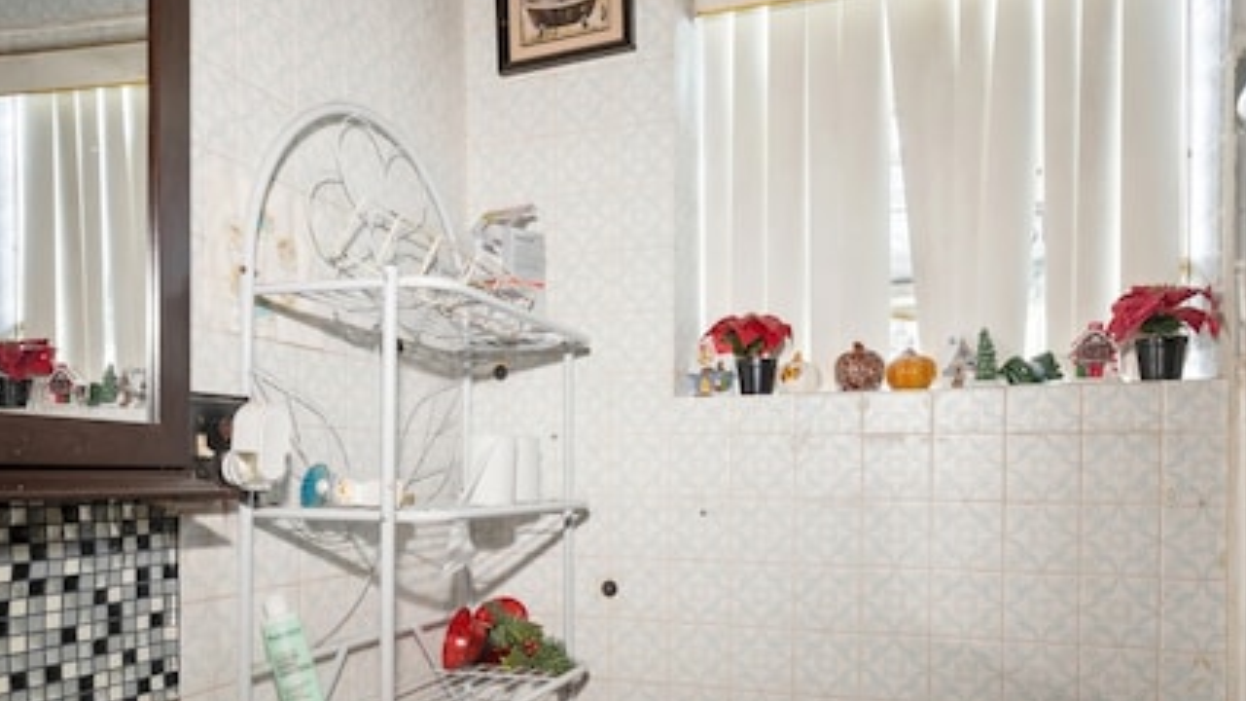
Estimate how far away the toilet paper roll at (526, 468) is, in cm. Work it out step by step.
Edge pixels: (527, 434), (527, 502)
Real span ~ 12.3 cm
Span in the image = 502 - 434 = 68 px
Focal length ~ 840 px
Distance from the camera = focal length * real span / span in the image = 840 * 12.3 / 68 = 151.9 cm
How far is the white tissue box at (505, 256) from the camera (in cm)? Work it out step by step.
Edge pixels: (529, 205), (530, 307)
Real span ~ 19.7 cm
Span in the image = sqrt((530 - 529)**2 + (307 - 205)**2) = 102 px
Distance from the camera = focal length * real span / span in the image = 840 * 19.7 / 102 = 162.2 cm
